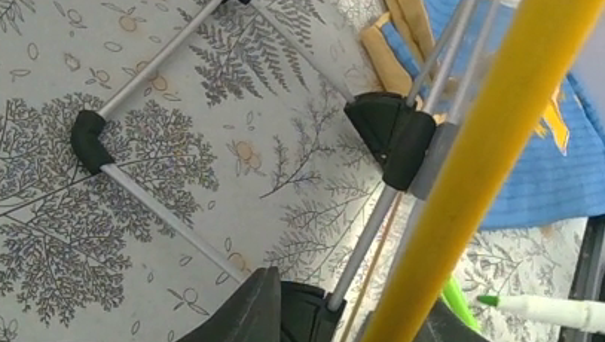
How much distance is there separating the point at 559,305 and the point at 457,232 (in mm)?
129

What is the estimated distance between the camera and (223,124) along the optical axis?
32.1cm

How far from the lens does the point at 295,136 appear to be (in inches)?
14.04

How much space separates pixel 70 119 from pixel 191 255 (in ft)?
0.237

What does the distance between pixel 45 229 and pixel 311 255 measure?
13.6 centimetres

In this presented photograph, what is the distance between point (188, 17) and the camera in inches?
13.14

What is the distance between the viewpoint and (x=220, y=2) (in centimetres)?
35.4

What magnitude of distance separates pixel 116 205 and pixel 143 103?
53 millimetres

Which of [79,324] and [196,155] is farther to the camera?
[196,155]

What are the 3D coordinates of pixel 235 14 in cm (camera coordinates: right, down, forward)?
(-3.6, -8.7, 36.3)

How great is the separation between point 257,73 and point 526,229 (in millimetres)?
297

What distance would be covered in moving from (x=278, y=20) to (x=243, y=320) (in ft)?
1.003

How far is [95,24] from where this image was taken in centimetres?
28.8

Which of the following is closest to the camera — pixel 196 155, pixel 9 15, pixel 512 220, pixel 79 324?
pixel 79 324

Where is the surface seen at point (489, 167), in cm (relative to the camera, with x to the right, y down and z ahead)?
(2.3, 0.0, 7.6)

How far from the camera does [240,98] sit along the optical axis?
0.337 m

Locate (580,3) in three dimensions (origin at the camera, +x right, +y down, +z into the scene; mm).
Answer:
(29, -17, 64)

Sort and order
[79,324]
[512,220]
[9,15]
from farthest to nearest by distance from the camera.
[512,220] → [9,15] → [79,324]

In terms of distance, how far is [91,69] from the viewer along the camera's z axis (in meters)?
0.276

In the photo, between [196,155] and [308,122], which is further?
[308,122]

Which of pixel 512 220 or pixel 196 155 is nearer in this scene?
pixel 196 155

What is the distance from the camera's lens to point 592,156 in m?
0.728

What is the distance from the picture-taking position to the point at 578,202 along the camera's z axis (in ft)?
2.066
